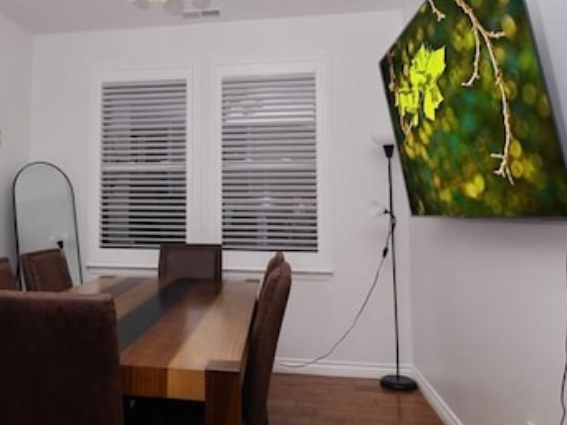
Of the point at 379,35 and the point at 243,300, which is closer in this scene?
the point at 243,300

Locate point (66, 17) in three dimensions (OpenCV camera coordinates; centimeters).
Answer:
(-170, -154, 363)

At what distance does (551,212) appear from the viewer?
1.71 metres

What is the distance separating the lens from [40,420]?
51.4 inches

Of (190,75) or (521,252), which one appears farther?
(190,75)

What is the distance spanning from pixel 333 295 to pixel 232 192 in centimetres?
107

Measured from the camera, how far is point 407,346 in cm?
397

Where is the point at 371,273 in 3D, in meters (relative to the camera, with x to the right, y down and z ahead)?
(0.61, 0.43, 3.95)

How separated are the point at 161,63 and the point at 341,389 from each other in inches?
109

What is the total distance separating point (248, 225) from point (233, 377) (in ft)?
8.44

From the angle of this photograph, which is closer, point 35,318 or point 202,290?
point 35,318

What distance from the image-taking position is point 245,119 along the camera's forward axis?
13.0ft

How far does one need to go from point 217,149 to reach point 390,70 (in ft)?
5.16

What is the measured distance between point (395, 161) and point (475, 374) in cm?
165

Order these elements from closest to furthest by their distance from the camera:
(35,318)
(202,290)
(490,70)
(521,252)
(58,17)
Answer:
(35,318)
(490,70)
(521,252)
(202,290)
(58,17)

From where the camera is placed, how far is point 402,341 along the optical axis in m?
3.96

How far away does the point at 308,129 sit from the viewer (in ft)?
13.0

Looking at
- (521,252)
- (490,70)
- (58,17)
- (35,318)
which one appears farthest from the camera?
(58,17)

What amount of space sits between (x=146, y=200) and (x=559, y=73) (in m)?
2.98

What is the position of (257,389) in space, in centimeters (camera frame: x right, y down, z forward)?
(-11, 63, 189)

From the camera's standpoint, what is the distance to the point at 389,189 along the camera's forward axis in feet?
12.9

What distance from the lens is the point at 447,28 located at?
201 centimetres

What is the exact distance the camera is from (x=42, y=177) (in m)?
3.84
